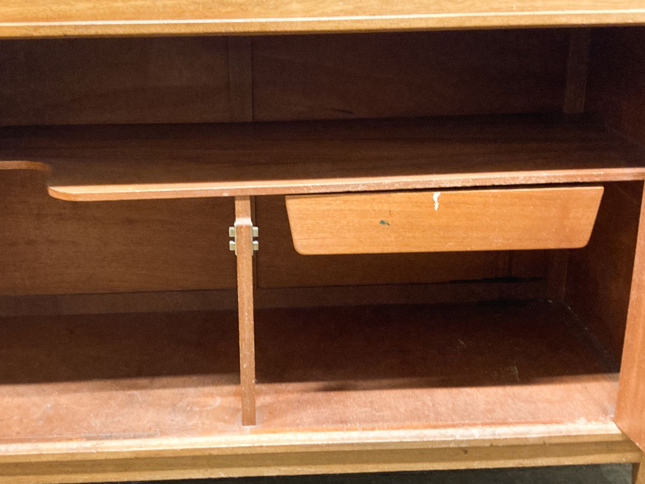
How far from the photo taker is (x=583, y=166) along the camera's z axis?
122cm

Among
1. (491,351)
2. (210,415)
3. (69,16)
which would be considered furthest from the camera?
(491,351)

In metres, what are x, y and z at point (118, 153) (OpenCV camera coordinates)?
(-0.34, -0.15, 1.32)

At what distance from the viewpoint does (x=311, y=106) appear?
155 centimetres

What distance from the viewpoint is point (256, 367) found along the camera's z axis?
4.79 feet

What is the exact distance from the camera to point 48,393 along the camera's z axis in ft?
4.47

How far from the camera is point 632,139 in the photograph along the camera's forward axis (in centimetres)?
139

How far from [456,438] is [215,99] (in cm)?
74

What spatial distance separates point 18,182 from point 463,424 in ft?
3.07

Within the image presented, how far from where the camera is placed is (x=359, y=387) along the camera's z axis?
1389mm

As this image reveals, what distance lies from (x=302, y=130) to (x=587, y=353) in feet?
2.15

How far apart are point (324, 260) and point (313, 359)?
25 cm

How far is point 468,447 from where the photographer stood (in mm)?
1270

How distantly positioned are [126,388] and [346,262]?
1.73 feet

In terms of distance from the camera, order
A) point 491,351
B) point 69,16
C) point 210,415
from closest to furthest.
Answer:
point 69,16
point 210,415
point 491,351

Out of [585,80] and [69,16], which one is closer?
[69,16]

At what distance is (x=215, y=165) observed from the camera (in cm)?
124

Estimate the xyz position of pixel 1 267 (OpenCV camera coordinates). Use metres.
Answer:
(-0.65, 0.05, 1.60)

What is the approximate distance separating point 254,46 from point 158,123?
23 centimetres

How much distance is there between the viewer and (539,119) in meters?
1.56

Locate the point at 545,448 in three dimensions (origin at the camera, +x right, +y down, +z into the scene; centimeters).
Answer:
(34, 32, 129)

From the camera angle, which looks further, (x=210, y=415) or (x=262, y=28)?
(x=210, y=415)

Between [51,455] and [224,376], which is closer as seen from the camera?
[51,455]
